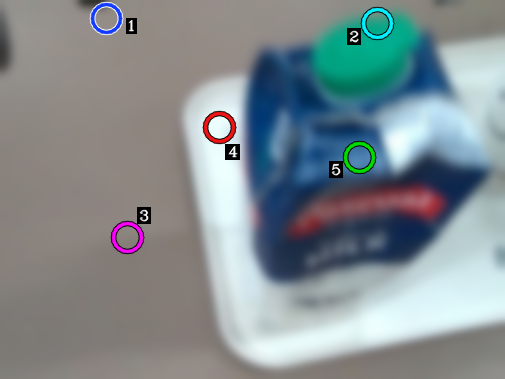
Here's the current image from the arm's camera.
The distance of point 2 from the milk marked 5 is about 2 in.
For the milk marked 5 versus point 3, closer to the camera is the milk marked 5.
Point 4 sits 17 in from the camera.
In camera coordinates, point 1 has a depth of 19 in.
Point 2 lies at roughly 7 in from the camera.
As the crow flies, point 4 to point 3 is 4 in.
